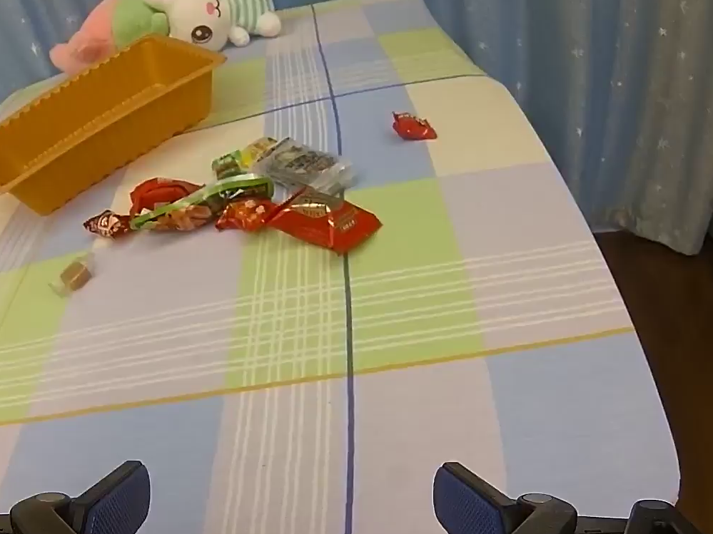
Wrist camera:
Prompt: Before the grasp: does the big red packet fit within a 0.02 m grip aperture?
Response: No

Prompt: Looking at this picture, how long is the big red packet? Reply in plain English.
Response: A ruler laid along the big red packet would read about 0.065 m.

